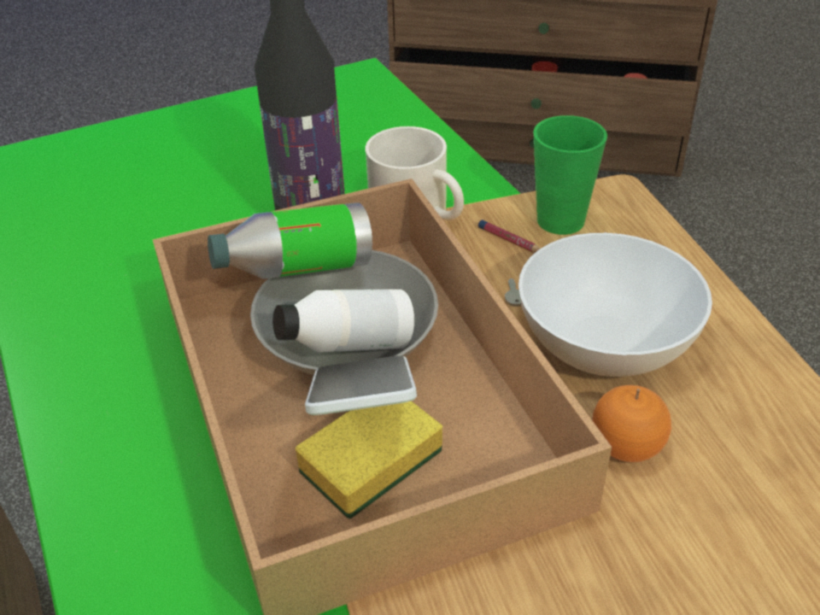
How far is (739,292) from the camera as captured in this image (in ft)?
2.867

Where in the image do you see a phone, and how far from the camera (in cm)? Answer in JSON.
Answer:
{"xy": [360, 385], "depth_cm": 62.6}

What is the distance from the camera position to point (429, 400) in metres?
0.771

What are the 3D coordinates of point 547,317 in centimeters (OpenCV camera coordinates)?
(12.8, 0.9, 83.0)

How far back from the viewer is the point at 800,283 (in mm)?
2137

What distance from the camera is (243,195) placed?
102.6cm

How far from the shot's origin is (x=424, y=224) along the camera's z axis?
2.902 ft

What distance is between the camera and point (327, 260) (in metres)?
0.805

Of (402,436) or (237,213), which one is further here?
(237,213)

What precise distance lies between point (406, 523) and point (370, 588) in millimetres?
67

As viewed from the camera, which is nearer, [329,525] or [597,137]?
[329,525]

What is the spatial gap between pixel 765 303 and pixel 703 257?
4.203 feet

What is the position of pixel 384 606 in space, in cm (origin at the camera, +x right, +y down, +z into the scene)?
(-1.8, 20.9, 62.7)

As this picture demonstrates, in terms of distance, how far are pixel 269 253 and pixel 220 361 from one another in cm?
11.3

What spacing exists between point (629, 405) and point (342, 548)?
0.251m

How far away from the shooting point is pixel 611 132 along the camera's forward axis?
7.985 ft

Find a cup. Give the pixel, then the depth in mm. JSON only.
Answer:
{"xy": [566, 171], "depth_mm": 890}

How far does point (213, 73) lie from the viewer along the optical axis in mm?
3032
